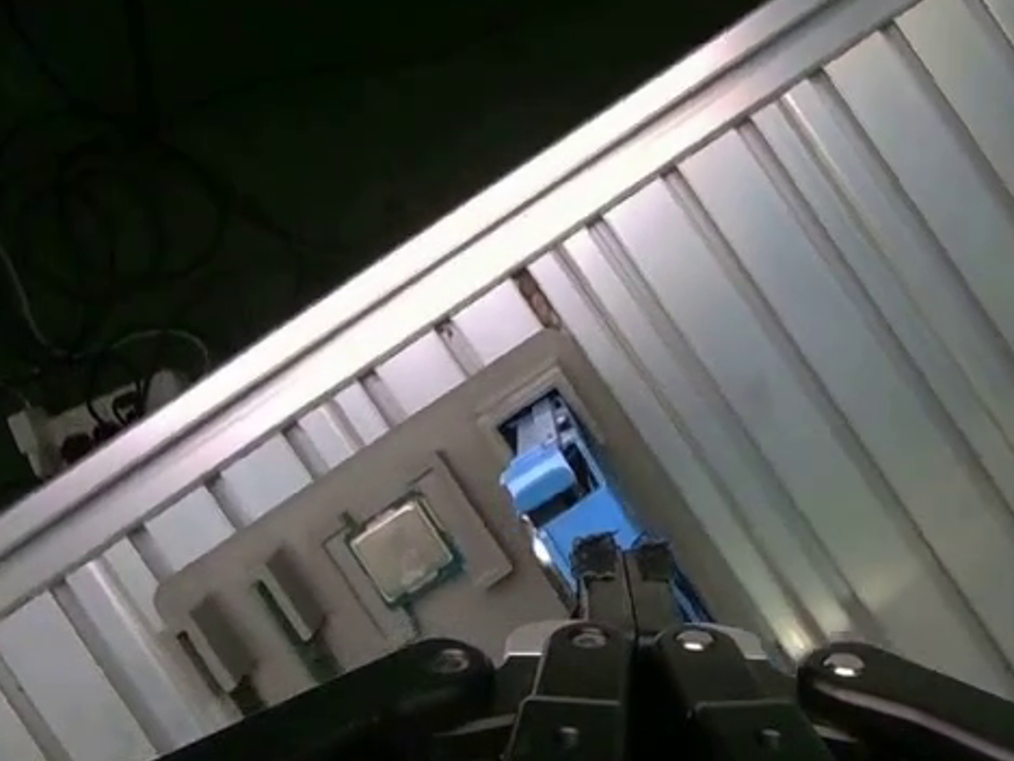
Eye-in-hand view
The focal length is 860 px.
Which way, closer to the camera or farther from it, must the processor chip at x=405, y=550 be carried to arrive at the disk at x=539, y=478?
Answer: closer
Estimate the width of the processor chip at x=405, y=550: is it above 2 cm?
Answer: Yes.
